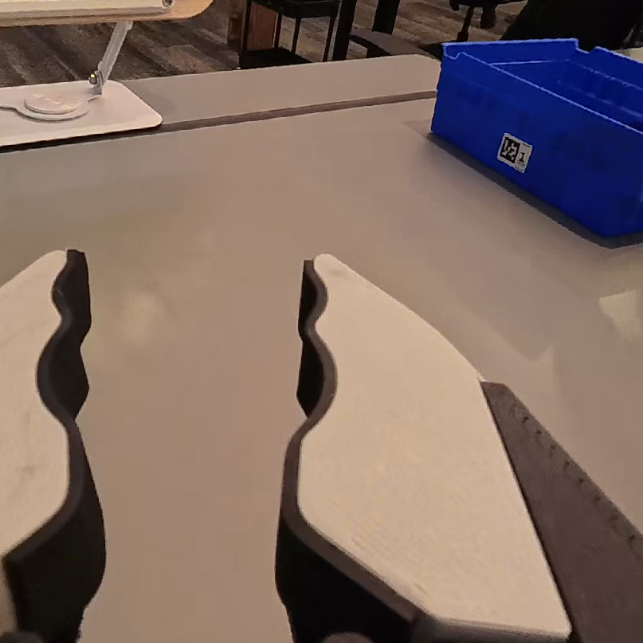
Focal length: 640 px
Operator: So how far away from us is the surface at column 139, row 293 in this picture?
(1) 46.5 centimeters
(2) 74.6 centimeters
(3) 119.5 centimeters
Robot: (1)
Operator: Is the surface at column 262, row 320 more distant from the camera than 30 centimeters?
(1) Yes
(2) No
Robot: (1)
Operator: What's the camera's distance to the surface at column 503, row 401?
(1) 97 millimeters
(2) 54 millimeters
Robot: (1)
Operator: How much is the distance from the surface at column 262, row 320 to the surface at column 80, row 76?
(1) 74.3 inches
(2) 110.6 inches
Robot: (2)
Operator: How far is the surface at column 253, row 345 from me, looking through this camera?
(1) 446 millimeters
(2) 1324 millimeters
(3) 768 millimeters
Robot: (1)
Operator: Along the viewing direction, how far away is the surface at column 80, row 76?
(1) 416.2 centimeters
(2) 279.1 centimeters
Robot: (2)
